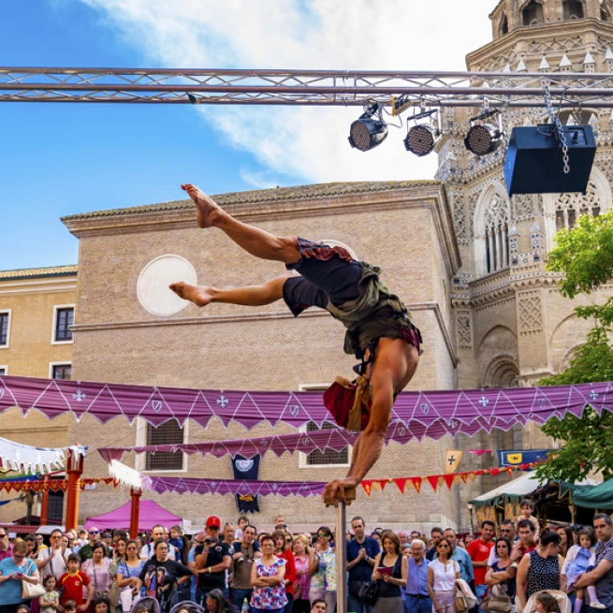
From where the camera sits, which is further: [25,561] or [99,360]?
[99,360]

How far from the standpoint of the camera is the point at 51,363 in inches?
1353

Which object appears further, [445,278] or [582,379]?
[445,278]

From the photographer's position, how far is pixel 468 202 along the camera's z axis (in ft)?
125

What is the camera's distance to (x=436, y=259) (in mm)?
26816

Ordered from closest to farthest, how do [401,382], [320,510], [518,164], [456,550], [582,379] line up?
[401,382], [518,164], [456,550], [582,379], [320,510]

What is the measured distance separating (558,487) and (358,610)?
10034 millimetres

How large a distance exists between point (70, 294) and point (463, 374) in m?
15.4

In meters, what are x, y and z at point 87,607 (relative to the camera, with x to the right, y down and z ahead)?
(-2.75, 3.78, 11.60)

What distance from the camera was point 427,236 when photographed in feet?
82.1

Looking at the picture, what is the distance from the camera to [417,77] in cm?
959

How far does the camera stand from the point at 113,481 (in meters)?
21.9

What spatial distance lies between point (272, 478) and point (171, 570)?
12.8 meters

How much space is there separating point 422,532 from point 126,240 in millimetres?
11983

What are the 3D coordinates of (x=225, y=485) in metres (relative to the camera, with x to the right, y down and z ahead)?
(-1.90, 4.18, 21.57)

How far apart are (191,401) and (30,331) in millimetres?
23713

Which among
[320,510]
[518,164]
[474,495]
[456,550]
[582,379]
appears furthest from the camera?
[474,495]

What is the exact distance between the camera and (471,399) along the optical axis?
43.4 feet

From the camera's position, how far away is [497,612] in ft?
31.8

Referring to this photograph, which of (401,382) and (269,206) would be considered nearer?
(401,382)

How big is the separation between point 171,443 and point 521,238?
1680 centimetres

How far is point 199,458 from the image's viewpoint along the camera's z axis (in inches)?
952

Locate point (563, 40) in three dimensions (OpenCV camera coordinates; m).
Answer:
(10.64, -10.99, 37.92)
